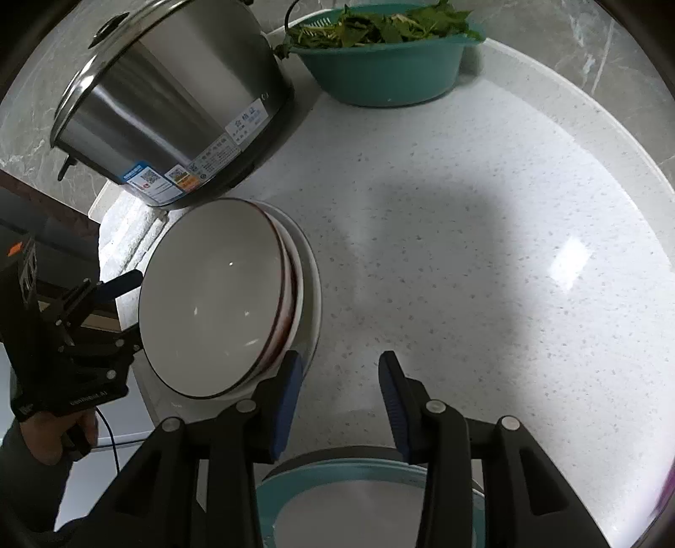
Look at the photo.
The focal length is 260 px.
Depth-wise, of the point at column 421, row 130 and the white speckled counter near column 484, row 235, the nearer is the white speckled counter near column 484, row 235.
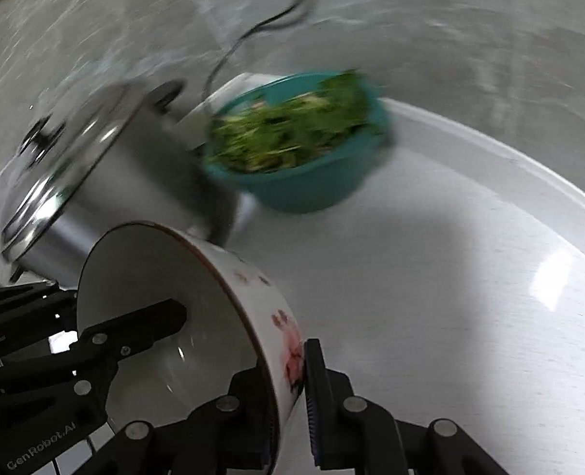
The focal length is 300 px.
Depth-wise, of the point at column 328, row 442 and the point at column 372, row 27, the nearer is the point at column 328, row 442.
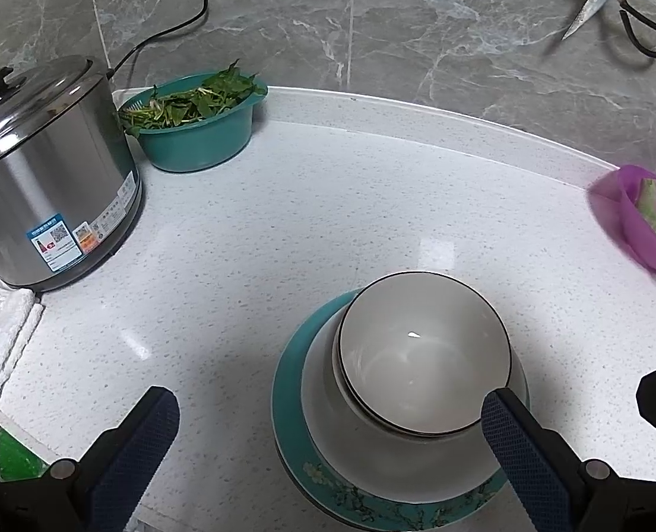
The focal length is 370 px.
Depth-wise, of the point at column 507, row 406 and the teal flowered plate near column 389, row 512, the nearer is the point at column 507, row 406.
